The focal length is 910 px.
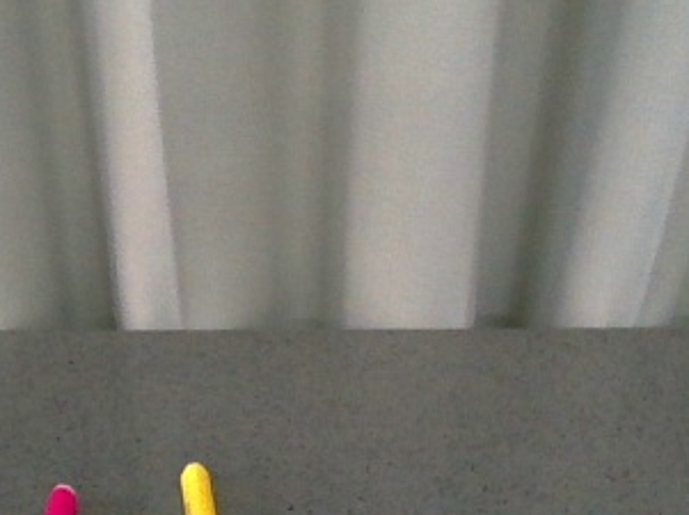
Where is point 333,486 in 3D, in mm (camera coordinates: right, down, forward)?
(-7, 127, 508)

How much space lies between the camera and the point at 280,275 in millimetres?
670

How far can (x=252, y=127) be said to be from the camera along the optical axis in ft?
1.95

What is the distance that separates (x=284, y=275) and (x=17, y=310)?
19.8cm

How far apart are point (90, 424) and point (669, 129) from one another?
40.0cm

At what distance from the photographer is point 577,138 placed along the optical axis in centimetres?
62.3

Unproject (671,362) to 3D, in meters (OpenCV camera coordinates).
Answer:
(0.216, 0.070, 0.634)

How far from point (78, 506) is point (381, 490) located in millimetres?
166

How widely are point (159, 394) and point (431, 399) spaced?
0.17 metres

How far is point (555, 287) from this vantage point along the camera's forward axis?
0.68 metres

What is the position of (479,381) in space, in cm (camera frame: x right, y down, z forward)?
(8.6, 8.0, 60.6)

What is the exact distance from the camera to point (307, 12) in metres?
0.57

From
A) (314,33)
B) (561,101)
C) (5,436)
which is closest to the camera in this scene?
(5,436)

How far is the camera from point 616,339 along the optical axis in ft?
2.15

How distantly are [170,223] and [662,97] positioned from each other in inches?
12.48

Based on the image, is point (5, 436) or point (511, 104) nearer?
point (5, 436)

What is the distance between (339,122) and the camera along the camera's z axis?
1.992ft

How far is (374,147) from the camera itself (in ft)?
1.97

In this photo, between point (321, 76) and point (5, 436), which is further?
point (321, 76)

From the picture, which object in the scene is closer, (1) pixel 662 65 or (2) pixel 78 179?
(1) pixel 662 65

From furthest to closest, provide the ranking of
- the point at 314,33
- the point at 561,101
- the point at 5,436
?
the point at 561,101
the point at 314,33
the point at 5,436

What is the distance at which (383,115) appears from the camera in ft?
1.93

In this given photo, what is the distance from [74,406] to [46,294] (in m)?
0.13
